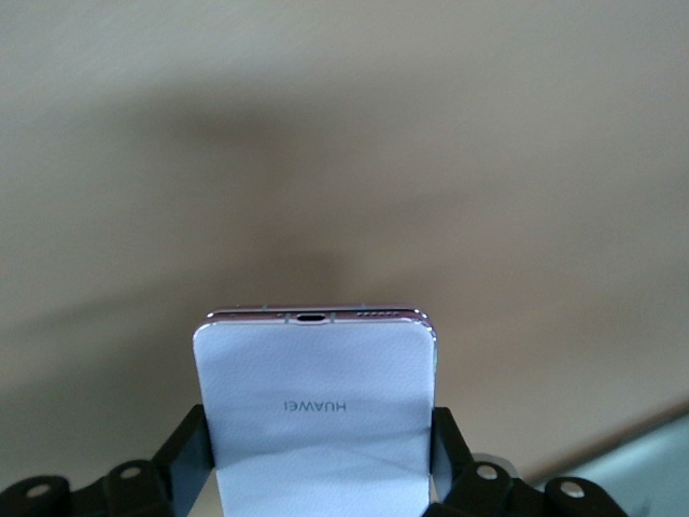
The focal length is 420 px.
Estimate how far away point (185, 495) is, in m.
0.126
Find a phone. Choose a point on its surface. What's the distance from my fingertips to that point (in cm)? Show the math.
Where the fingertips would meet: at (321, 421), depth ~ 16.4 cm
Phone: at (317, 393), depth ~ 13.3 cm
Forward = object depth - fingertip depth = 13.3 - 16.4 = -3.1 cm
Right of the fingertips ~ 0.1 cm
Down from the fingertips ~ -2.1 cm
Distance = sqrt(forward**2 + right**2 + down**2) = sqrt((-3.1)**2 + 0.1**2 + (-2.1)**2) = 3.7 cm
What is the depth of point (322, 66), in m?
0.189
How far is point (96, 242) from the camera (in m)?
0.189
